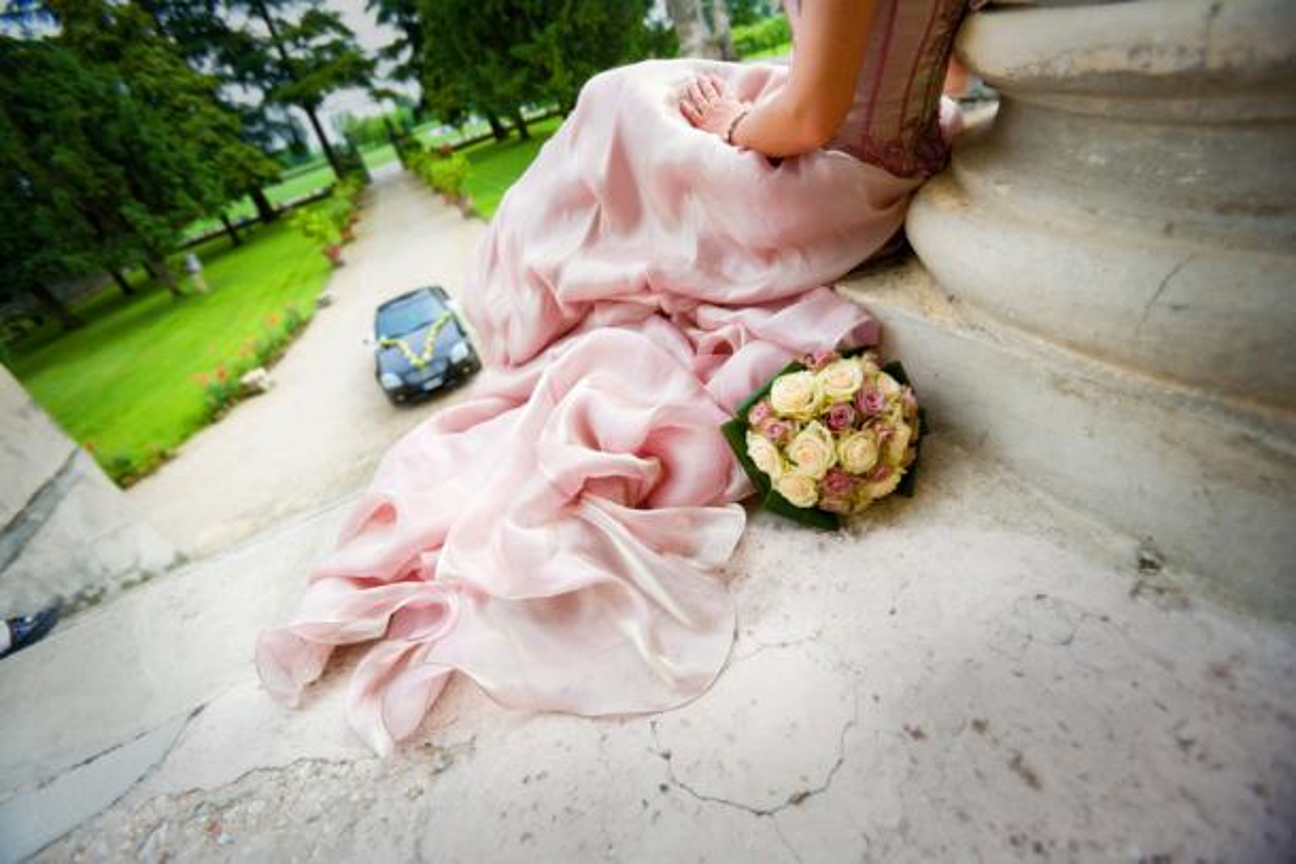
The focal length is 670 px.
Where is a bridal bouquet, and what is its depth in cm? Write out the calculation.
Position in the image: (829, 436)
Opposite edges: (744, 470), (916, 402)
Size in the image = sqrt((916 - 744)^2 + (470 - 402)^2) = 185 px
True size: about 23.3 cm
Distance from the camera = focal length * true size / size in the image = 670 * 23.3 / 185 = 84.4 cm
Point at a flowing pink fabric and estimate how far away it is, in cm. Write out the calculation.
Position in the image: (595, 419)
Opposite edges: (385, 750), (780, 68)
Size in the image = sqrt((780 - 385)^2 + (750 - 68)^2) = 788 px
True size: about 111.8 cm
Distance from the camera = focal length * true size / size in the image = 670 * 111.8 / 788 = 95.1 cm
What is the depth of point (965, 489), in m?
0.87
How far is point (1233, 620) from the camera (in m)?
0.71
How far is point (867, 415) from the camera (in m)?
0.84
